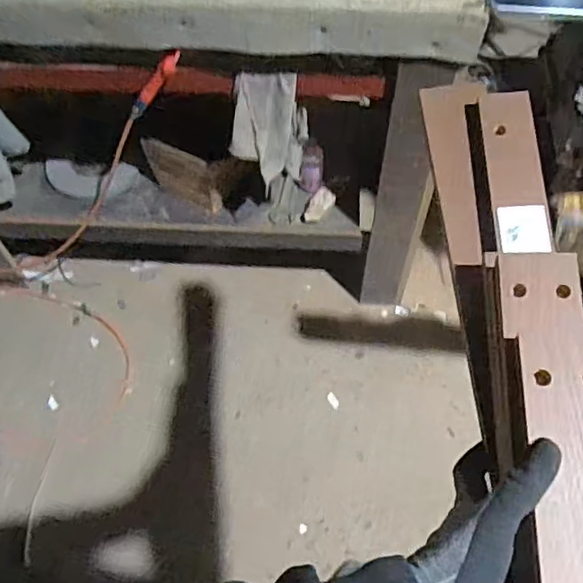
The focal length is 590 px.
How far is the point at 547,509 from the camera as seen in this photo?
1.236 feet

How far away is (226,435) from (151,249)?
1.739 ft

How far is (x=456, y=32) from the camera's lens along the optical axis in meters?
0.909

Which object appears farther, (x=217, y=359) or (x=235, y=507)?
(x=217, y=359)

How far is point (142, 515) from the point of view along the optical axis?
1440 mm

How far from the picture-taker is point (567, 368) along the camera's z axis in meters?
0.410

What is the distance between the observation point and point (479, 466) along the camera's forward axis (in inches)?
18.39

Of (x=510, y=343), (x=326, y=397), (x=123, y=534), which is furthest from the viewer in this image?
(x=326, y=397)

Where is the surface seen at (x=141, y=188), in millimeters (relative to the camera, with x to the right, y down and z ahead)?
(-393, -270, 1533)

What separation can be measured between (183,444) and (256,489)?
0.228m

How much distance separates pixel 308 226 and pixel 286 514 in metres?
0.710

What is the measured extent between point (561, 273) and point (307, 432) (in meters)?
1.165

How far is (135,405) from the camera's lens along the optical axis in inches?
62.12

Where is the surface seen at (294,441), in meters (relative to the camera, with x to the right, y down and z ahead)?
(0.007, 0.389, 1.530)

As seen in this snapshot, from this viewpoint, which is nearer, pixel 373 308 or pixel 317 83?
pixel 317 83

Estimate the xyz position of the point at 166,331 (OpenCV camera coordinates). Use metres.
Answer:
(-0.357, 0.115, 1.685)

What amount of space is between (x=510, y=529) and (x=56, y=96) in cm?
131.2

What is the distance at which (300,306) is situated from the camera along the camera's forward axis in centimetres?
168.5

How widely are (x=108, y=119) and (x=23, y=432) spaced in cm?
83.9

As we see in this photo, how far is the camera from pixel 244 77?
105.2 cm

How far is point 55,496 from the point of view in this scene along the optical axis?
144.7cm

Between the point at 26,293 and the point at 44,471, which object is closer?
the point at 44,471

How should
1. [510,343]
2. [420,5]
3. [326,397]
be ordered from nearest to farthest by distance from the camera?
[510,343]
[420,5]
[326,397]
